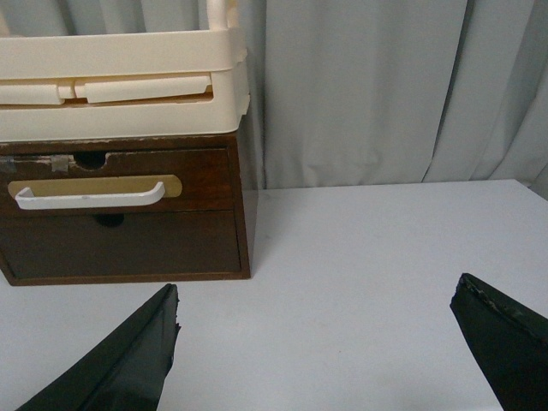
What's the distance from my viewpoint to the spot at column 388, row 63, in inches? 23.6 inches
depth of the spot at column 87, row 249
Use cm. 46.3 centimetres
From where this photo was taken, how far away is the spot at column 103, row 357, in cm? 7.0 centimetres
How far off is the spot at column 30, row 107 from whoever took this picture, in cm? 36.4 centimetres
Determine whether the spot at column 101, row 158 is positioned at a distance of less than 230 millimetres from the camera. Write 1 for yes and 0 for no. 0
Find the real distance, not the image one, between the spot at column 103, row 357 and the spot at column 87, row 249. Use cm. 45.1 centimetres
